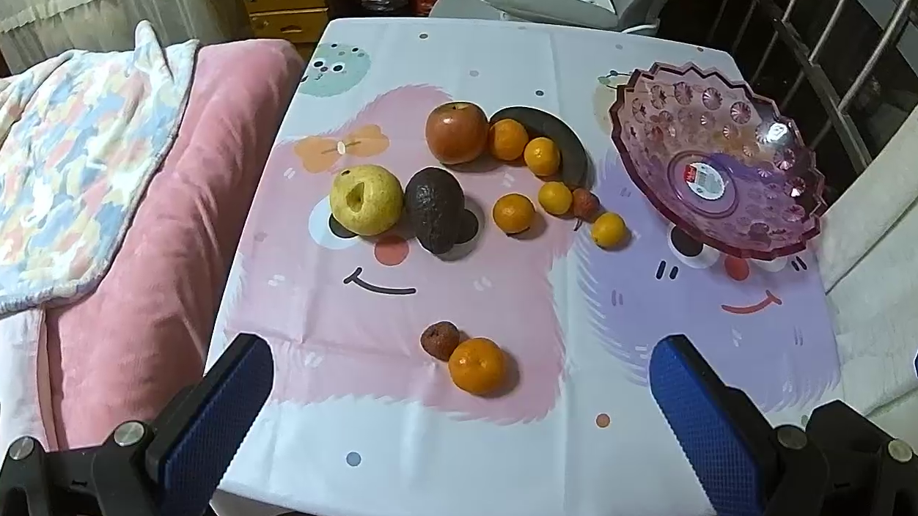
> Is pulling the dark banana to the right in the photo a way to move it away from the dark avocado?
yes
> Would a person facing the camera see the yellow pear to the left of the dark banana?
no
